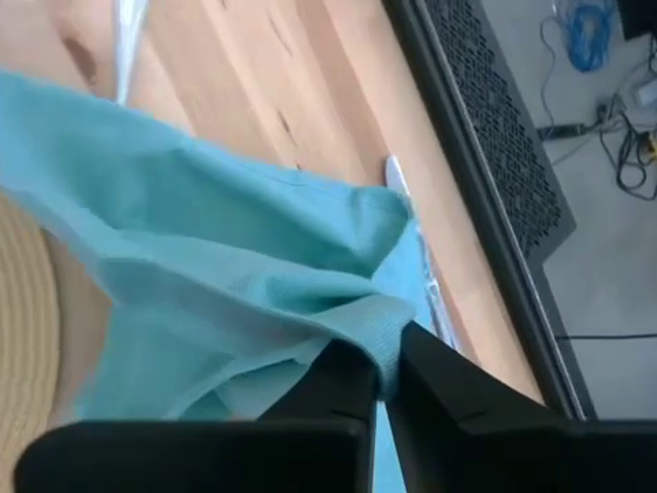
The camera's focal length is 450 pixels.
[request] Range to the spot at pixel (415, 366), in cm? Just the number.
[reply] 7.4
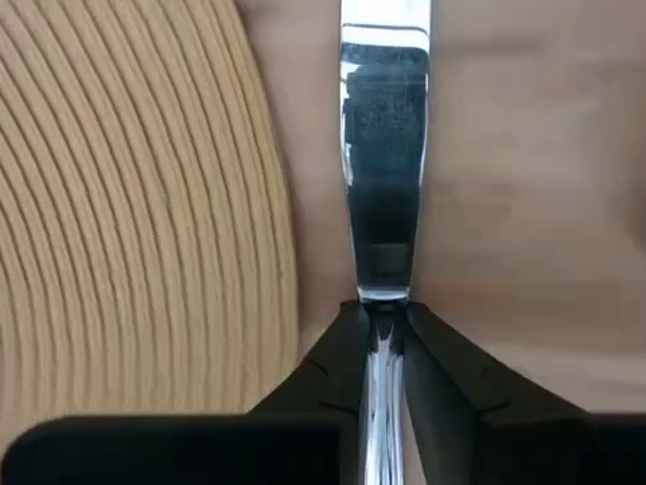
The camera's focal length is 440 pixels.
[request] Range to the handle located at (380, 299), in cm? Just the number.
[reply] 10.1
